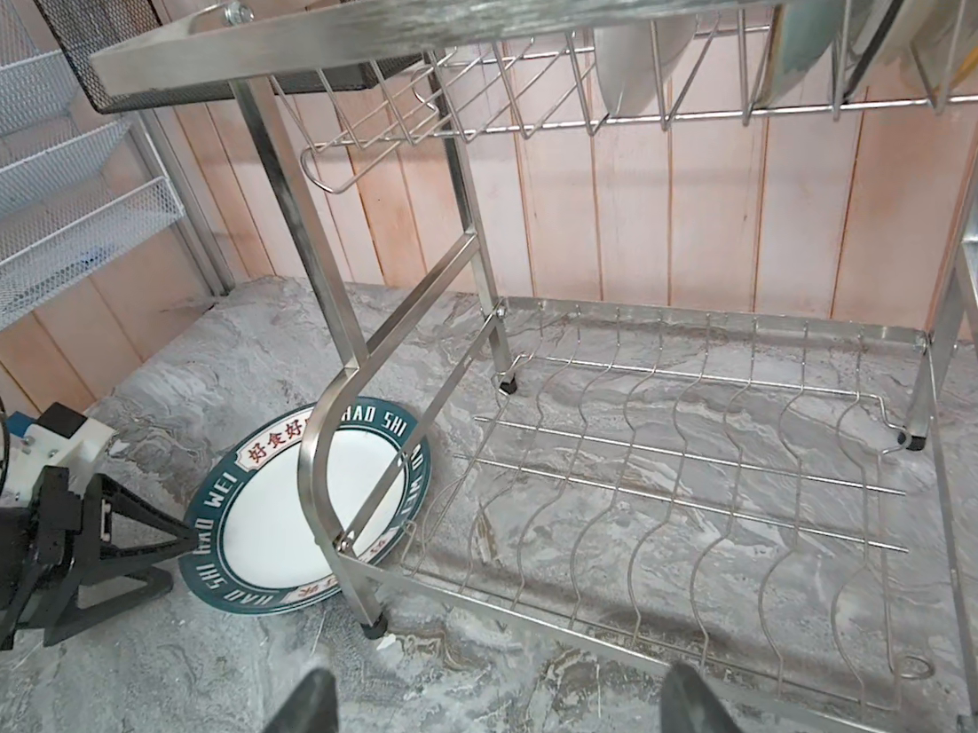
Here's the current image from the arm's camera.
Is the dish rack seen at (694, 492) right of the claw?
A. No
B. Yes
B.
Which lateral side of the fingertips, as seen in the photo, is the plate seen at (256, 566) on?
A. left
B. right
A.
